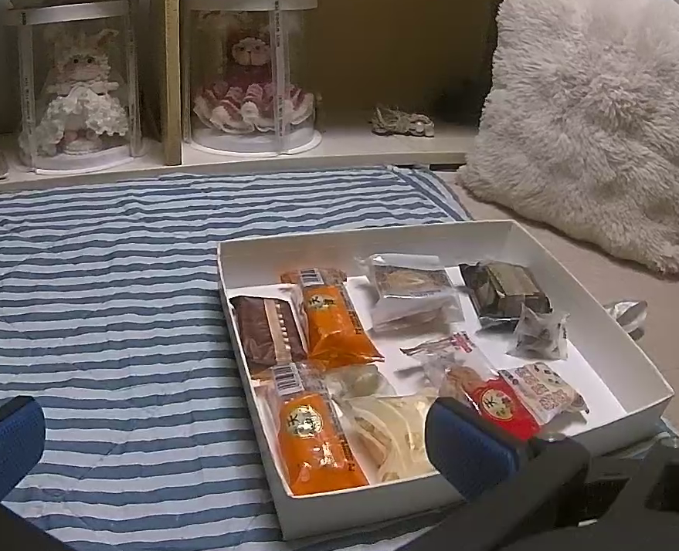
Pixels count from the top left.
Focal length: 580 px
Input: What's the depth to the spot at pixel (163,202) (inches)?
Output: Approximately 25 in.
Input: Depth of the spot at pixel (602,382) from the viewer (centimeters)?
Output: Approximately 47 cm.
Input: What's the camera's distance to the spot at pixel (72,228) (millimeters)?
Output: Approximately 552 mm.
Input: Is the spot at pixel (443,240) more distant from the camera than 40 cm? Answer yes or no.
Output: Yes.
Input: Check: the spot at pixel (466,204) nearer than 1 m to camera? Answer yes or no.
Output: Yes.
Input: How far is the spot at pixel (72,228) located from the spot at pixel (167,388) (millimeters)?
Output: Approximately 249 mm.
